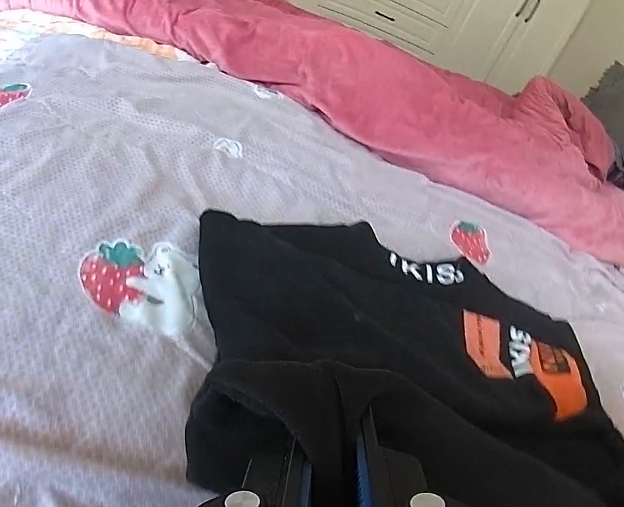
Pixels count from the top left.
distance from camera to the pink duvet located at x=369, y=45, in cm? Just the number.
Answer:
65.1
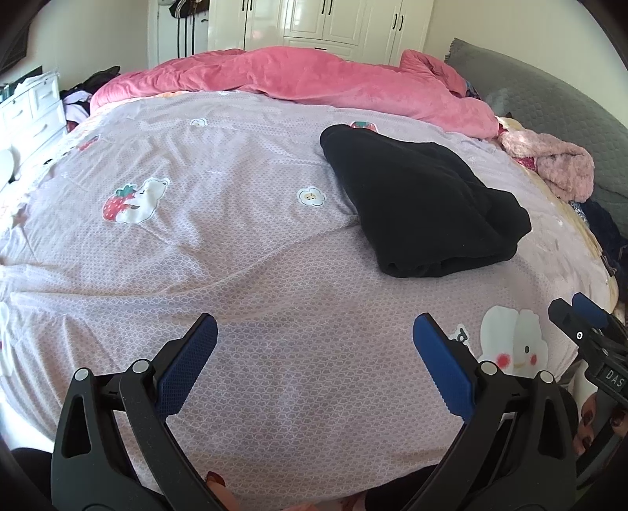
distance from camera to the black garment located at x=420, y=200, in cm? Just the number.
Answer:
19.6
